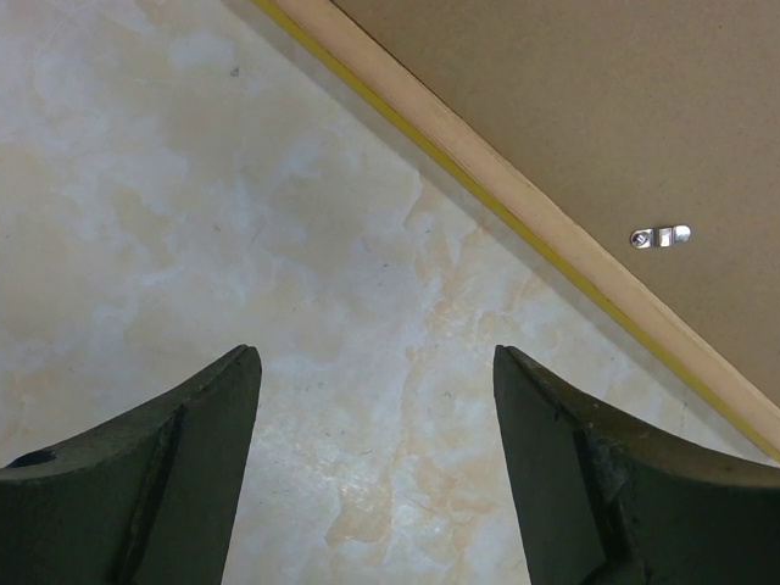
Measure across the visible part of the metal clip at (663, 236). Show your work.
Actual size ≈ 2.7 cm
Edge pixels: (630, 240), (690, 234)
Apparent size = √((690 − 630)² + (240 − 234)²) = 60 px
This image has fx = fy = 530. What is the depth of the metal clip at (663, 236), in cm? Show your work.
Depth = focal length × actual size / apparent size = 530 × 2.7 / 60 = 23.9 cm
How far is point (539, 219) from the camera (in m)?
0.21
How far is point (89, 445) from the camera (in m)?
0.08
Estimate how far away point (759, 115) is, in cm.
22.4
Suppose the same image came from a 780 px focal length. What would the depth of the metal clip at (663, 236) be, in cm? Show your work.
Depth = focal length × actual size / apparent size = 780 × 2.7 / 60 = 35.1 cm
